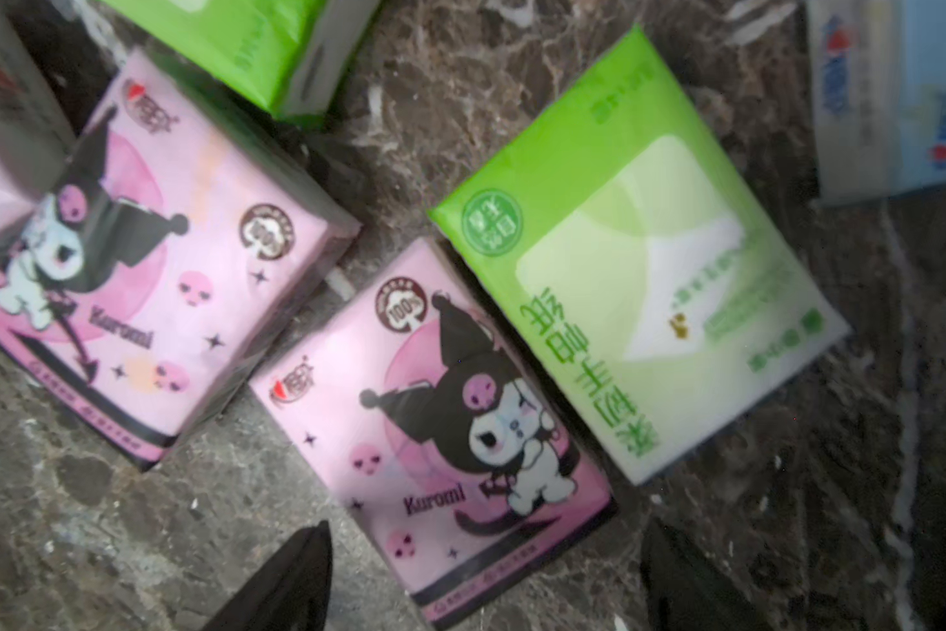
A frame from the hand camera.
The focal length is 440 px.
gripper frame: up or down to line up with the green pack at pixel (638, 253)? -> It's up.
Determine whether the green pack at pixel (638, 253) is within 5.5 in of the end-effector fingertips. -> Yes.
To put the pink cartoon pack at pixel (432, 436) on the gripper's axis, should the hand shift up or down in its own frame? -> It's up in the gripper's frame.
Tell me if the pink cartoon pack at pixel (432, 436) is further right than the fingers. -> No.
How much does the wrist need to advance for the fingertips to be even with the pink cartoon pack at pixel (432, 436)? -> 0.009 m ahead.
